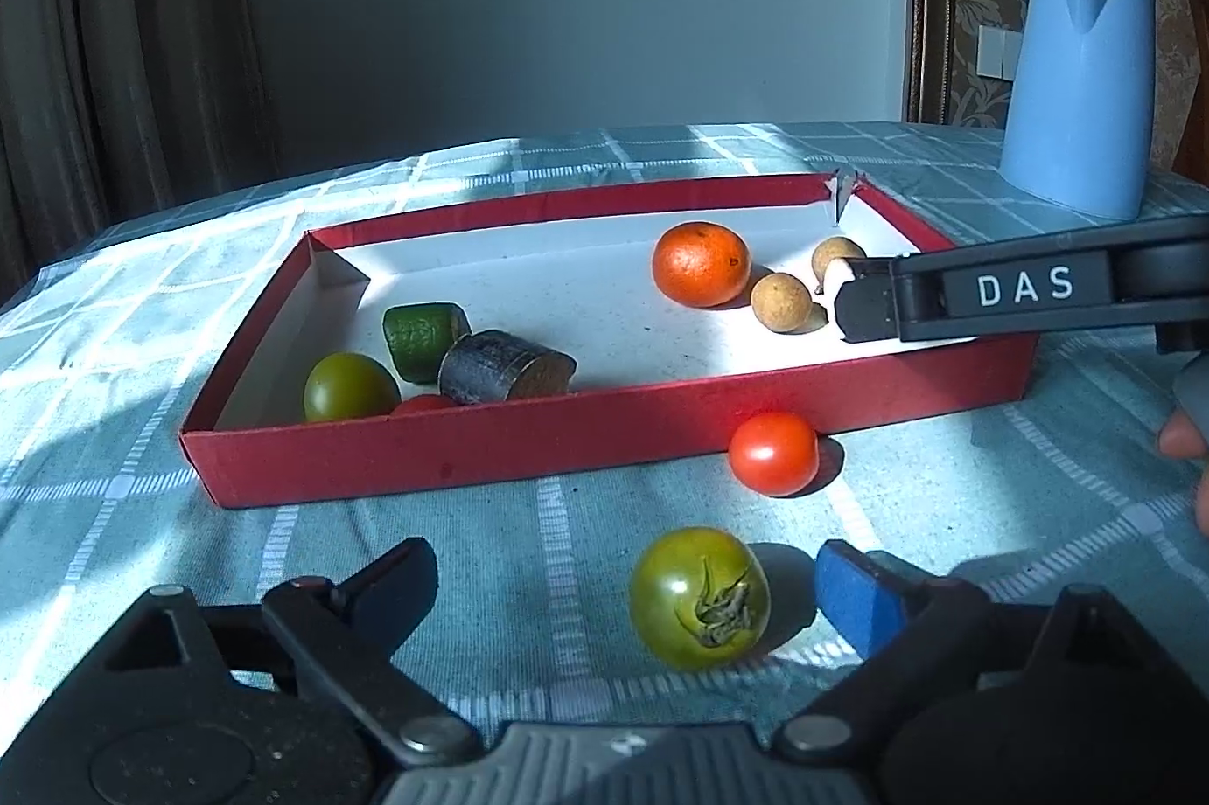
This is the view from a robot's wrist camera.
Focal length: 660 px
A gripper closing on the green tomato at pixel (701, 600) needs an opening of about 32 mm.
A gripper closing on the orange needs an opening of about 45 mm.
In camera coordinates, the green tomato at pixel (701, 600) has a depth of 136 mm.
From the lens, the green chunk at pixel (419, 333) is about 237 mm away.
